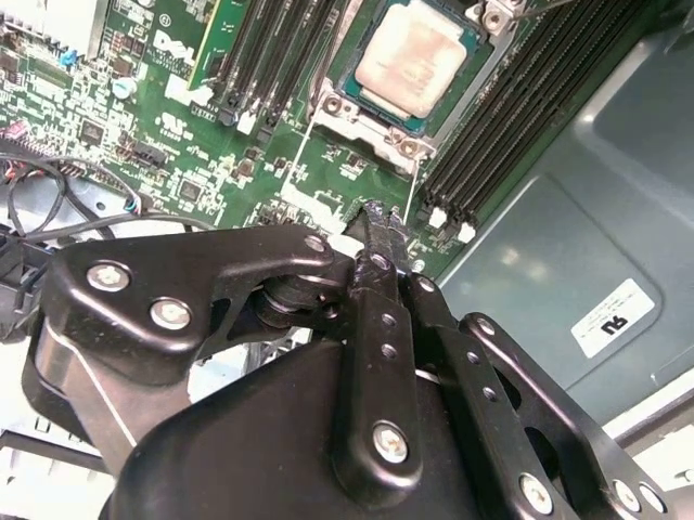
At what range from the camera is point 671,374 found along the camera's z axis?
130mm

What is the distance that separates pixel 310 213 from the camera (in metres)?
0.259

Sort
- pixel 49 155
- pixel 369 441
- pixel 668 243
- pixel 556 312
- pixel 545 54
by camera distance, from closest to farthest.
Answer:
pixel 369 441 < pixel 668 243 < pixel 556 312 < pixel 545 54 < pixel 49 155

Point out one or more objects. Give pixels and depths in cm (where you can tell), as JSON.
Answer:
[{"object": "green circuit board", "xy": [207, 163], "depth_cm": 24.2}, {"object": "thin steel wire locking lever", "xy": [418, 179]}, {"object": "thin grey metal frame plate", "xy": [374, 121], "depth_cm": 22.4}]

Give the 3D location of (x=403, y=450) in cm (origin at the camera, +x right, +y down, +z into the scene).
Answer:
(0.9, 2.8, 6.3)

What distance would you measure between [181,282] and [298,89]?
0.167m

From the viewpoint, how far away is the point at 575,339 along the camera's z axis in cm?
16.9

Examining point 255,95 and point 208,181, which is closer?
point 255,95

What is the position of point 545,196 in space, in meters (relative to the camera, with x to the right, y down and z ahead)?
(0.104, -0.032, 0.222)

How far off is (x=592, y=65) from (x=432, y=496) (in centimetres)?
22.4

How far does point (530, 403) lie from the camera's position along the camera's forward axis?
101 millimetres

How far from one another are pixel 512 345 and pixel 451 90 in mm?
149

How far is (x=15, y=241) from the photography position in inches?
8.57

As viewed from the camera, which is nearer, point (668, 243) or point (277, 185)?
point (668, 243)

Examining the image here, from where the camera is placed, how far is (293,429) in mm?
64

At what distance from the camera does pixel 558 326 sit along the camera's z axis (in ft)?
0.591

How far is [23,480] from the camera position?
498 millimetres

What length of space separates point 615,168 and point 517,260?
61mm
